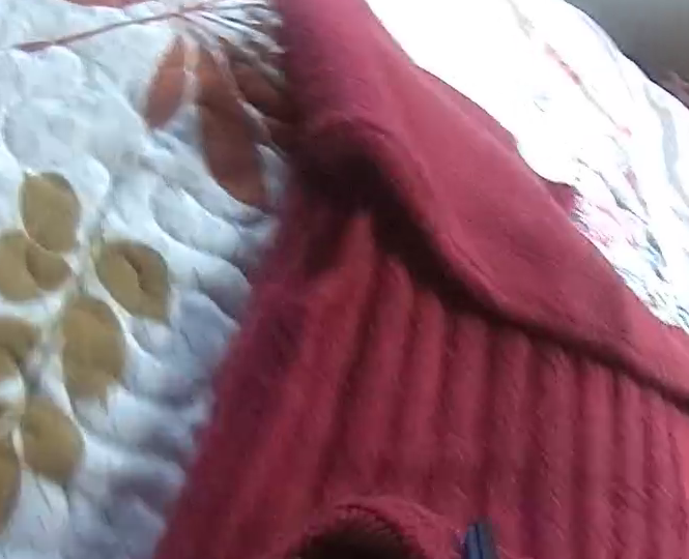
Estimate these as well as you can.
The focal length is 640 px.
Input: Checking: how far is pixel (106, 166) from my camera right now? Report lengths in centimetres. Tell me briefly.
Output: Pixel (106, 166) is at a depth of 17.7 centimeters.
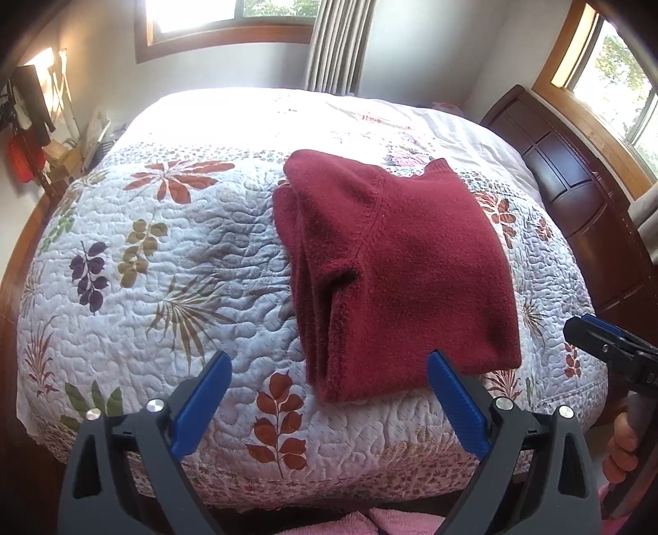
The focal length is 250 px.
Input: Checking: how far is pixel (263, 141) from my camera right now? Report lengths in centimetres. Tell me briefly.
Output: Pixel (263, 141) is at a depth of 73.7 centimeters.
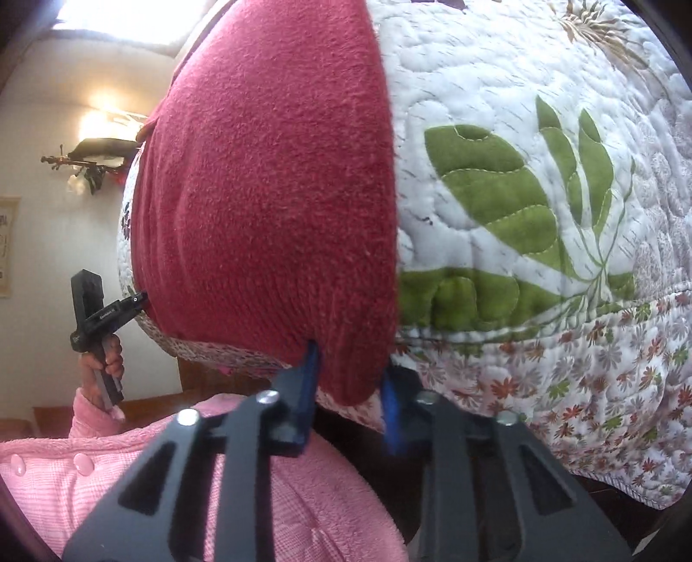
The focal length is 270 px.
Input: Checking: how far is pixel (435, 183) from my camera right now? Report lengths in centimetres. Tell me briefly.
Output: Pixel (435, 183) is at a depth of 7.7 centimeters.
